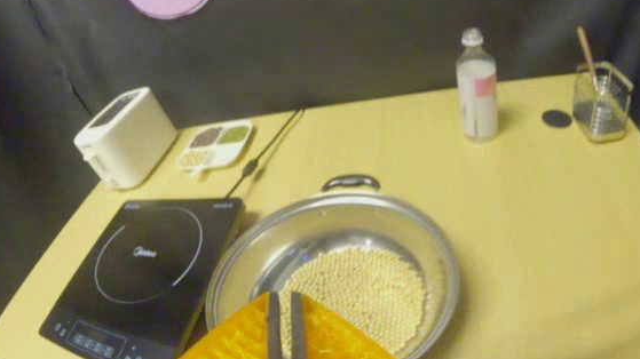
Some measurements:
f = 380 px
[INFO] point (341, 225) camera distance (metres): 0.464
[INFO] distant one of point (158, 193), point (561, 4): point (158, 193)
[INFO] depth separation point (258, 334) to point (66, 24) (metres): 0.533
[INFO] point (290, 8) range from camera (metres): 0.606
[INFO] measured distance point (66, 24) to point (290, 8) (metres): 0.547
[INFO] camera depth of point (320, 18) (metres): 0.615
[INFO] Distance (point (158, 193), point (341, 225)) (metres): 0.424
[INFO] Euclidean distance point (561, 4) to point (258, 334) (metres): 0.727
